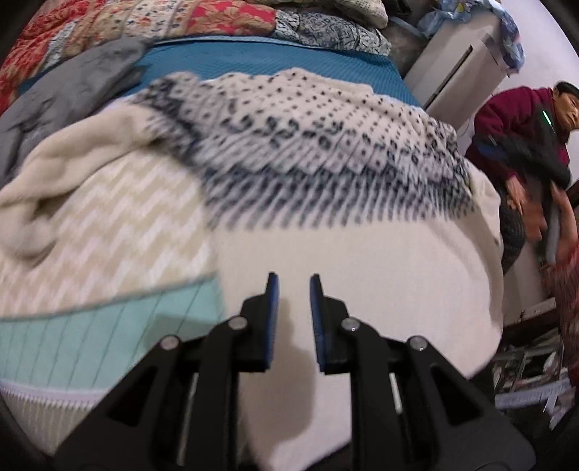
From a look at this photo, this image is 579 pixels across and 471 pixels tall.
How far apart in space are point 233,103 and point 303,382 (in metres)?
0.309

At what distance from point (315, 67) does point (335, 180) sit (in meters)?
0.380

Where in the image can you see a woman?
(525, 123)

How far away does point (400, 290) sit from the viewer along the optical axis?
0.713 feet

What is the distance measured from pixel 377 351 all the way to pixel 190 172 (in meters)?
0.237

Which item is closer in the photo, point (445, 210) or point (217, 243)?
point (217, 243)

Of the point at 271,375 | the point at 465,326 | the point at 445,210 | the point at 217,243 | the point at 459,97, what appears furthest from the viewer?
the point at 459,97

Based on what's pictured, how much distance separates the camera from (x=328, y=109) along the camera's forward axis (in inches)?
11.70

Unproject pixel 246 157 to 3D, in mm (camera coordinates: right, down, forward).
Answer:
(-48, -76, 222)

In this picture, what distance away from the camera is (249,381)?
0.495ft

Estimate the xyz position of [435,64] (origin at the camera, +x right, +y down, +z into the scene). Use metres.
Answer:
(0.542, -0.634, 0.537)

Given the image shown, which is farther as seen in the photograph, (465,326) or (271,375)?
(465,326)

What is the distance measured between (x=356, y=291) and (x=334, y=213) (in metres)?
0.084

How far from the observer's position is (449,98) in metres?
0.574

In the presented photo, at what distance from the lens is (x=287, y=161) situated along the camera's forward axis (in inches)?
9.25

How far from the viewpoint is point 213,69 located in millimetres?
322

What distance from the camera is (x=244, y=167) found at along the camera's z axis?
22.1 centimetres

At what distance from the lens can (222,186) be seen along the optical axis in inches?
8.11

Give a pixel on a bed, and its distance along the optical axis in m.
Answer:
(253, 62), 0.368 m
